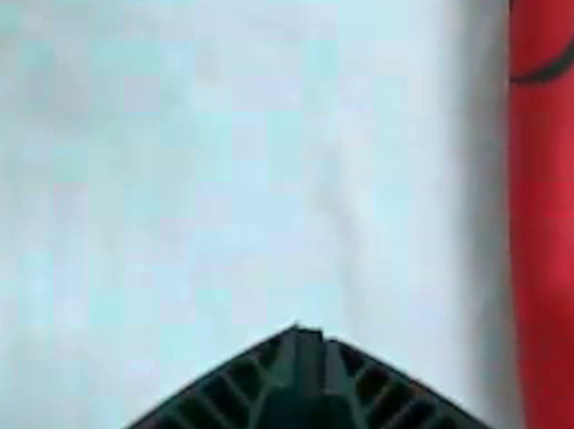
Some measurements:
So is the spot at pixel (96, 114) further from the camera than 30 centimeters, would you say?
no
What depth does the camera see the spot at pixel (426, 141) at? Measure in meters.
0.178
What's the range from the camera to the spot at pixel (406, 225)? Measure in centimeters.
18.1
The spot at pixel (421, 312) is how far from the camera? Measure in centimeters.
18.4
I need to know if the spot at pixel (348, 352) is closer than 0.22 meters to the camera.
yes
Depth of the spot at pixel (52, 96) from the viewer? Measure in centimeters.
18.3
